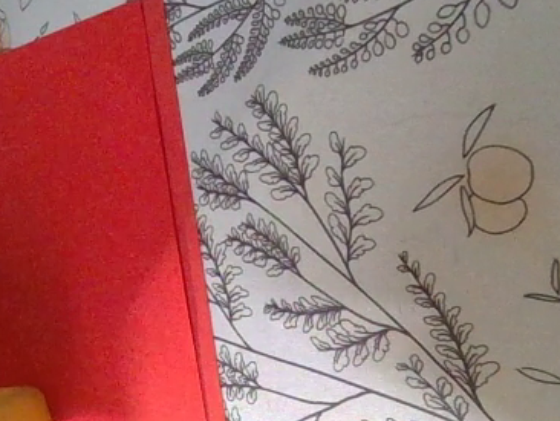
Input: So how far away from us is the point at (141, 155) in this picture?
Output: Around 13.2cm.
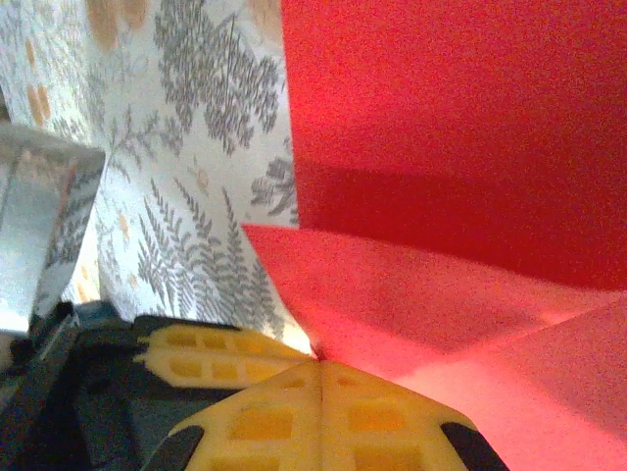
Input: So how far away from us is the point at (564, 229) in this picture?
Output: Around 7.5cm.
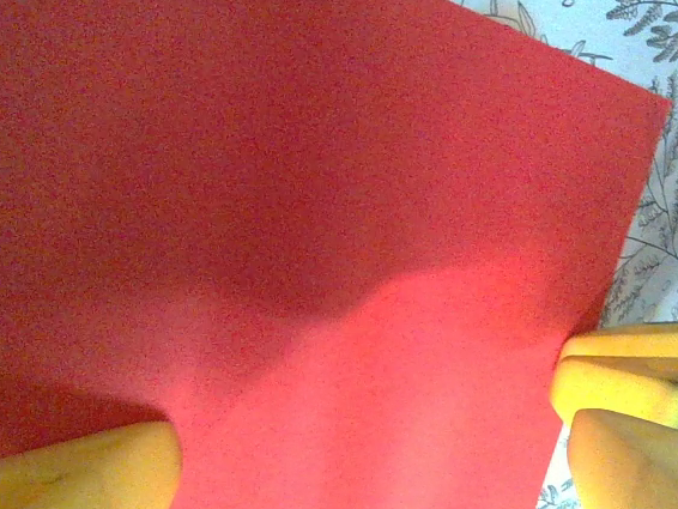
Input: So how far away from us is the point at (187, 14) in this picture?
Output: Around 7.3cm.
